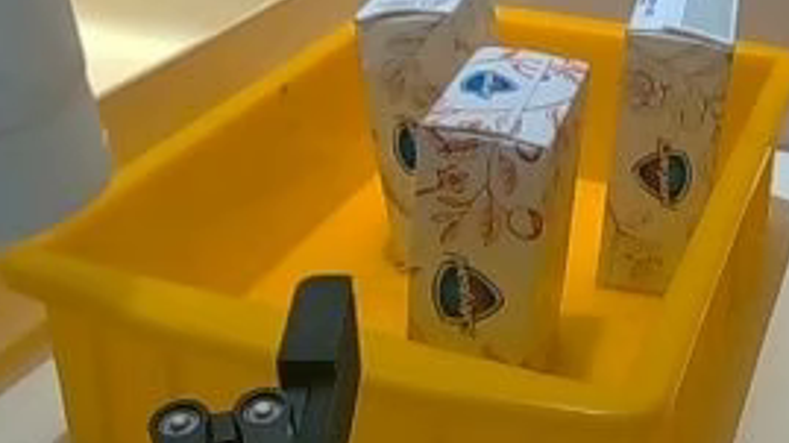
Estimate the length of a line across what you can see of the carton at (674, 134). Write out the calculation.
True span ~ 3.4 cm
Opposite edges: (616, 127), (718, 140)
Span in pixels = sqrt((718 - 616)**2 + (140 - 127)**2) = 103 px
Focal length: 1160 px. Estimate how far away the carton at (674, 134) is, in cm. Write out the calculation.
Distance from the camera = focal length * true span / span in pixels = 1160 * 3.4 / 103 = 38.3 cm
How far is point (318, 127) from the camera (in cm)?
43.8
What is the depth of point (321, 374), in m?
0.16
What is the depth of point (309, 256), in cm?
42.7
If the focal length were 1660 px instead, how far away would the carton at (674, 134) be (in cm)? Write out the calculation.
Distance from the camera = focal length * true span / span in pixels = 1660 * 3.4 / 103 = 54.8 cm
